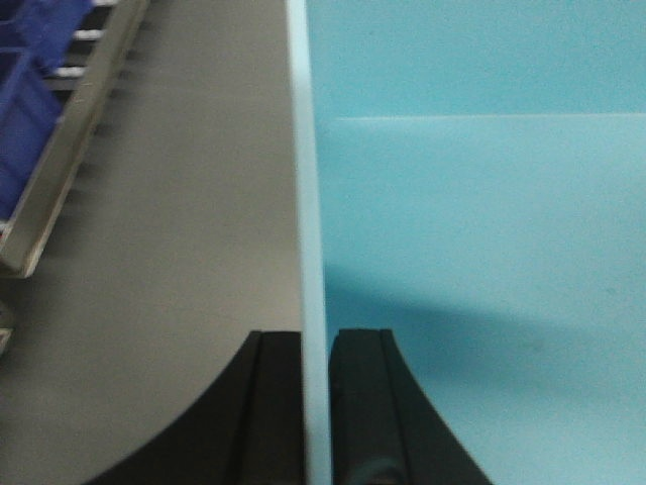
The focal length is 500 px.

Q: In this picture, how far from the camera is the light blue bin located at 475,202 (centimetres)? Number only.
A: 20.5
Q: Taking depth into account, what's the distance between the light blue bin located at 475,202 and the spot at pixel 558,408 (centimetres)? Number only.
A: 8.1
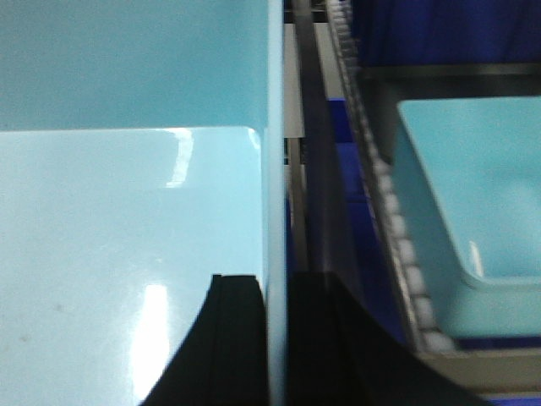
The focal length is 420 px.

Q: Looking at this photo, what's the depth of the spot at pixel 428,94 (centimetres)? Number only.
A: 62.9
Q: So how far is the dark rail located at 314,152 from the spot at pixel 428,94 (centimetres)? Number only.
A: 26.0
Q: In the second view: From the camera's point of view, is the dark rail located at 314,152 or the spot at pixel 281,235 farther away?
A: dark rail located at 314,152
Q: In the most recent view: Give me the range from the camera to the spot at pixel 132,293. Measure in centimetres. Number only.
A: 20.1
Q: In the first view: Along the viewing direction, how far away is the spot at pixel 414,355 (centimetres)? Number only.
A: 18.8
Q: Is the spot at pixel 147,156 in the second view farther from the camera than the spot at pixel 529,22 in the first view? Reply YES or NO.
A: YES
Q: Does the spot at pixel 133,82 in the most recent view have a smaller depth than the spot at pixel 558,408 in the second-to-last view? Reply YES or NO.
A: NO
